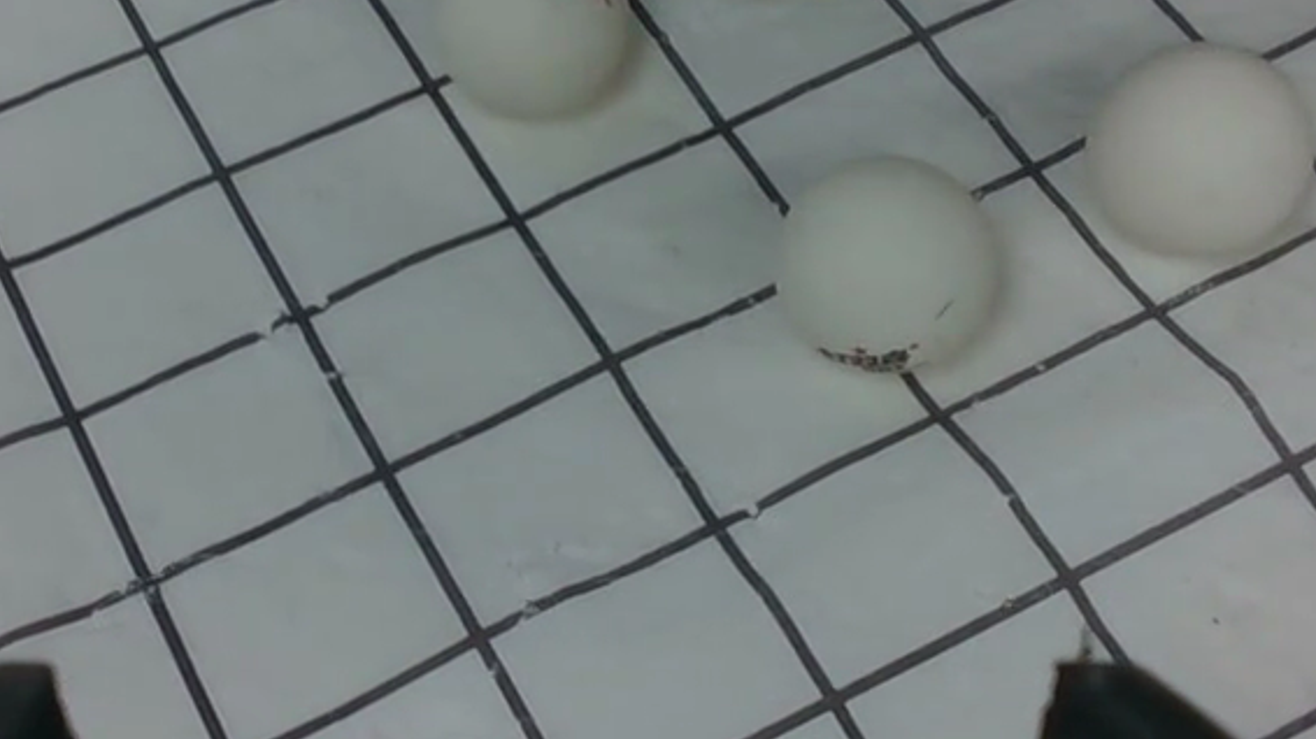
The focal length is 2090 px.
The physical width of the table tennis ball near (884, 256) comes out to 39 mm.
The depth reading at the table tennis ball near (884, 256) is 376 mm.
